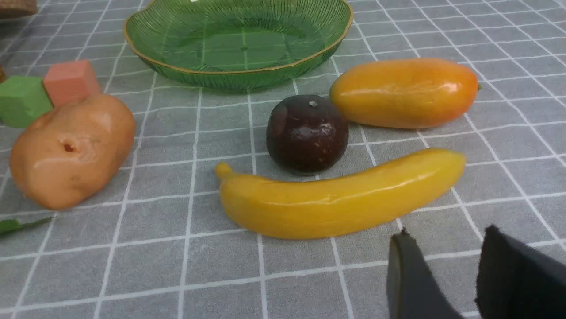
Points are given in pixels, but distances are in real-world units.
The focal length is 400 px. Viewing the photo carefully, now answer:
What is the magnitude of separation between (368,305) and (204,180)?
153 mm

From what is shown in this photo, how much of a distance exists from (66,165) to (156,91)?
15.6 centimetres

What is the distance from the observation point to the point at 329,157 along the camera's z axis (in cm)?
29.6

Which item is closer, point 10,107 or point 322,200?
point 322,200

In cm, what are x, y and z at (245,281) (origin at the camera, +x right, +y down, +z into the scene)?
(-2.3, 7.3, 25.0)

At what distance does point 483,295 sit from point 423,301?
0.166 ft

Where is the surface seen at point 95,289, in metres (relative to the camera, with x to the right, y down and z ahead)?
(-0.115, 0.078, 0.248)

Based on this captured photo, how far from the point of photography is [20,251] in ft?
0.888

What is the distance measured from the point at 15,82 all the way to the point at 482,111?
43.0 cm

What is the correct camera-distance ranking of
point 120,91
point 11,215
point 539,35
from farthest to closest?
1. point 539,35
2. point 120,91
3. point 11,215

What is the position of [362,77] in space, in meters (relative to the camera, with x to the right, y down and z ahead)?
(0.066, -0.072, 0.336)

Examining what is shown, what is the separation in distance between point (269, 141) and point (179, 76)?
147 mm

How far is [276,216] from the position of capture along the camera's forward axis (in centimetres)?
25.1

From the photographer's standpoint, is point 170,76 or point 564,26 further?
point 564,26

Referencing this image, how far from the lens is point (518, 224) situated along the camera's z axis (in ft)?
0.901

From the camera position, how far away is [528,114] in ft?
1.193

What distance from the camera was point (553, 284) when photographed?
3.38 inches

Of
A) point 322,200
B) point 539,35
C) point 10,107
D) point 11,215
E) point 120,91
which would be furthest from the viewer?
point 539,35

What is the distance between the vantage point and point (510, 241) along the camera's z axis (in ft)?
0.354

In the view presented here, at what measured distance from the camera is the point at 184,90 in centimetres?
40.9

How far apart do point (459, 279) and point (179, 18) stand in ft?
1.391

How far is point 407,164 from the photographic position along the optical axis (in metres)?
0.272
